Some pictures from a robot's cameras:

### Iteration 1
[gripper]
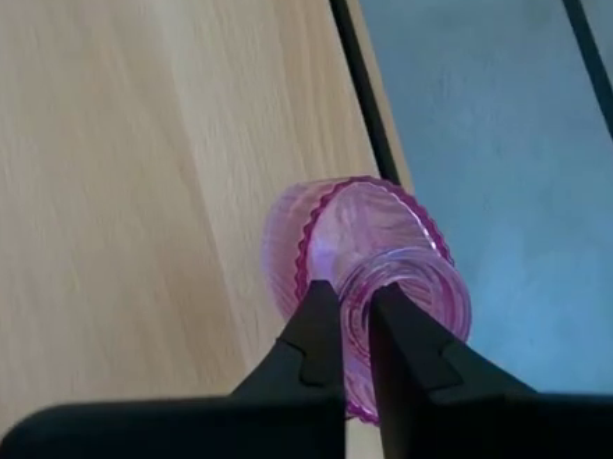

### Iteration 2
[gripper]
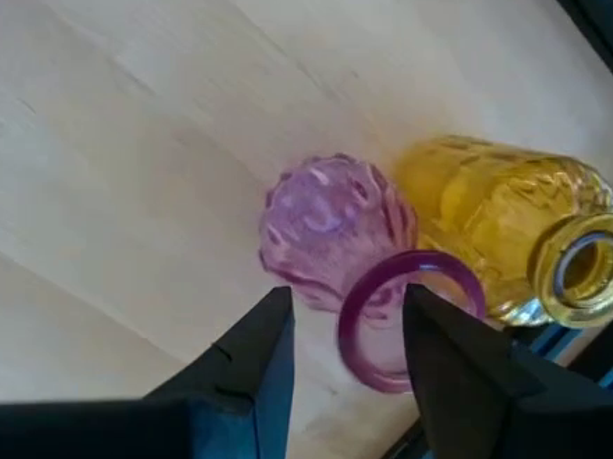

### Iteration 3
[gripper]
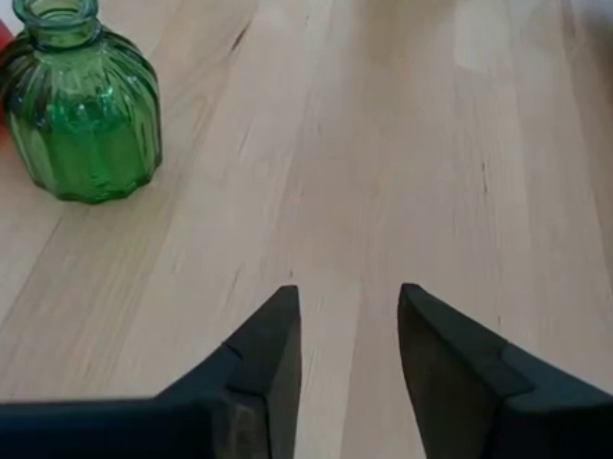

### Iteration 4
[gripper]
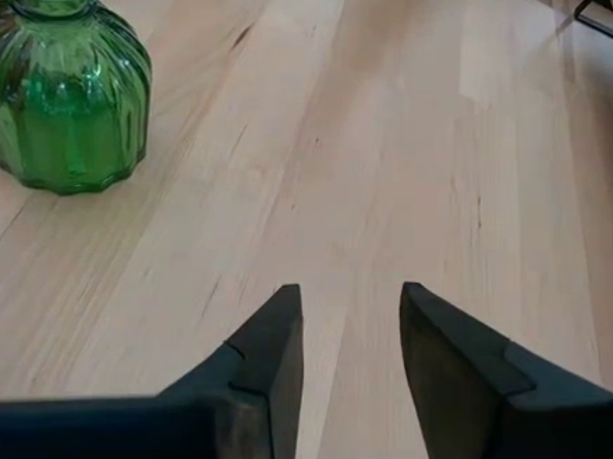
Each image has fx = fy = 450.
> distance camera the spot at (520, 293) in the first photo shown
It's 121 centimeters away.
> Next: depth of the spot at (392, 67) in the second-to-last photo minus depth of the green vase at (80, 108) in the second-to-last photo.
The spot at (392, 67) in the second-to-last photo is farther by 13 centimeters.
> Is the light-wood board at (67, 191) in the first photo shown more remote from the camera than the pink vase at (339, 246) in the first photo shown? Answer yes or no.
yes
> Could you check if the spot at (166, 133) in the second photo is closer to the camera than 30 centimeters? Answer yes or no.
yes
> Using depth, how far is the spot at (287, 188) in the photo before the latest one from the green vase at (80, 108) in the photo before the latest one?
approx 10 centimeters
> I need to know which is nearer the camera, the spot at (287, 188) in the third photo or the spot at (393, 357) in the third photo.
I'd say the spot at (393, 357) in the third photo.
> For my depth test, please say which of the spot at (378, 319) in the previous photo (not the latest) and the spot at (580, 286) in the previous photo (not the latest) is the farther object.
The spot at (580, 286) in the previous photo (not the latest) is further away.
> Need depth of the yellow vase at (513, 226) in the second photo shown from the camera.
It's roughly 14 centimeters from the lens.
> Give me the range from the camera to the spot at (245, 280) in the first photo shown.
The depth is 20 centimeters.
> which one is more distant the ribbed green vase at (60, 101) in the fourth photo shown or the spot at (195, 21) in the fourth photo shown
The spot at (195, 21) in the fourth photo shown, it's more distant.
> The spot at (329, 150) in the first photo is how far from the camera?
Depth: 22 centimeters.
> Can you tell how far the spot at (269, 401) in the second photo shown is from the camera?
Somewhere near 7 centimeters.
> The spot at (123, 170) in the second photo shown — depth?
It's about 18 centimeters away.
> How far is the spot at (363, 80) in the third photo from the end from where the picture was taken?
Estimated at 19 centimeters.
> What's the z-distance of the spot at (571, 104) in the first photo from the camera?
134 centimeters or so.
